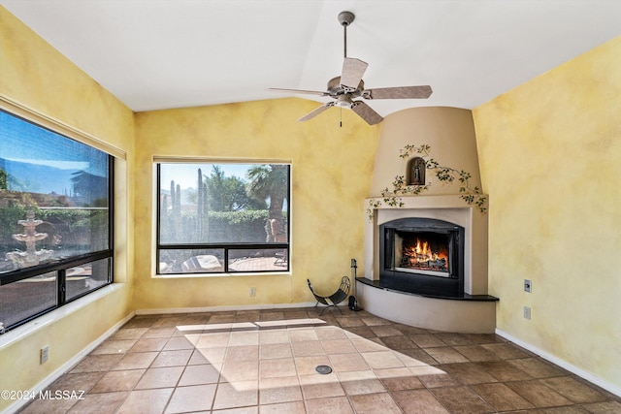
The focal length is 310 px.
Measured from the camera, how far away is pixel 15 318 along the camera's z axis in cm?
231

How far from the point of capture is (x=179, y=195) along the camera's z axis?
427 cm

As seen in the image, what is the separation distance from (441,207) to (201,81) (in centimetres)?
313

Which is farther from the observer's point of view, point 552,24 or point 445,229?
point 445,229

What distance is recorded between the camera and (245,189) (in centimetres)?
439

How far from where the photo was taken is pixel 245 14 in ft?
7.52

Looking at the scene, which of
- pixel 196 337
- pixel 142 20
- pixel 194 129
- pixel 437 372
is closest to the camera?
pixel 142 20

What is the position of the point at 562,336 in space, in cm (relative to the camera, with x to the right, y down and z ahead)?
(226, 117, 279)

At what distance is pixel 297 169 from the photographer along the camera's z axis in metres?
4.39

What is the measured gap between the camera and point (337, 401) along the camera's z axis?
227cm

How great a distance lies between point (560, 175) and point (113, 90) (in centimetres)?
454

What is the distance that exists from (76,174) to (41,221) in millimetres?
650

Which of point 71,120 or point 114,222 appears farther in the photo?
point 114,222

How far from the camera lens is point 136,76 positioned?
121 inches

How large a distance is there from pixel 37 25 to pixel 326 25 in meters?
2.11

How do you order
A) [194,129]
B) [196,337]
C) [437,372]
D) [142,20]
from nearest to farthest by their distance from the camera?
[142,20]
[437,372]
[196,337]
[194,129]

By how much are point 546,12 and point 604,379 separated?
2812 mm

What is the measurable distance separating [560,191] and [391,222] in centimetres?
188

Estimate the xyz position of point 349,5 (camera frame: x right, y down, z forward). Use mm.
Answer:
(283, -1455, 2240)

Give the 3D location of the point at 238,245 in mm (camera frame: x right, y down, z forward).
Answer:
(-1014, 545, 4359)

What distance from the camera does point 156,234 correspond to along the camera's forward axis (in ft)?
13.9

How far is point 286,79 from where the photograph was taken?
12.2 ft

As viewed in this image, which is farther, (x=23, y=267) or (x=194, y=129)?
(x=194, y=129)
